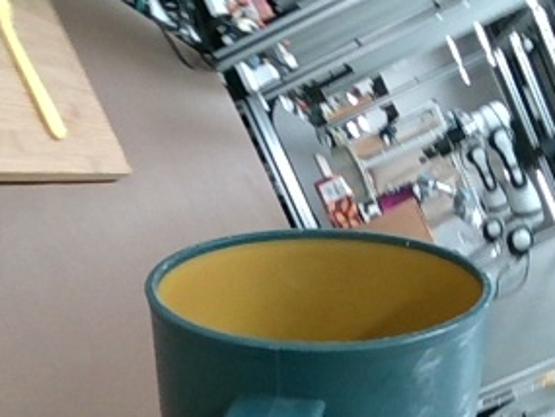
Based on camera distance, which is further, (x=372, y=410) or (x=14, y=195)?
(x=14, y=195)

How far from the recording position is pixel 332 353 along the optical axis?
0.139 m

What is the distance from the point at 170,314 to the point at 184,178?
938 millimetres

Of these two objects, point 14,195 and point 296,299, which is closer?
point 296,299

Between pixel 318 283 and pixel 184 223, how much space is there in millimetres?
777

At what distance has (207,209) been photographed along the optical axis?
1.139 m

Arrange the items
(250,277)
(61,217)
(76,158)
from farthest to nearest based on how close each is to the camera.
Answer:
(76,158) > (61,217) > (250,277)

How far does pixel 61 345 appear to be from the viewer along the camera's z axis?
0.541m

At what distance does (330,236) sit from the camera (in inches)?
8.41

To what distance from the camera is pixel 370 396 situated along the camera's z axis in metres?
0.142

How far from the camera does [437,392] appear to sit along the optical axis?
14.9cm

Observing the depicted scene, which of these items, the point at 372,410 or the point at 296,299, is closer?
the point at 372,410

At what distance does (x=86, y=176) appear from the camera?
0.709m

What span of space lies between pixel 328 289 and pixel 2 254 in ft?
1.222

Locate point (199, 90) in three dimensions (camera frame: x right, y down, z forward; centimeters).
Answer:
(-14.8, -22.2, 149.7)

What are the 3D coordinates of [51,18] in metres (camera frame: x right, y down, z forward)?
(-0.228, -0.189, 0.800)

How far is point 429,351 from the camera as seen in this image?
0.473ft

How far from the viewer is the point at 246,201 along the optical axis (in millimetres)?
1450

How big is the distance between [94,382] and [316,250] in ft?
1.303

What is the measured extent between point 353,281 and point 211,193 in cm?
99.3

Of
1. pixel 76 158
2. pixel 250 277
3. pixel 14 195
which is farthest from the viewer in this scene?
pixel 76 158

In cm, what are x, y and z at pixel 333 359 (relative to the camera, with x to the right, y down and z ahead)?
(1.1, 2.8, 13.9)
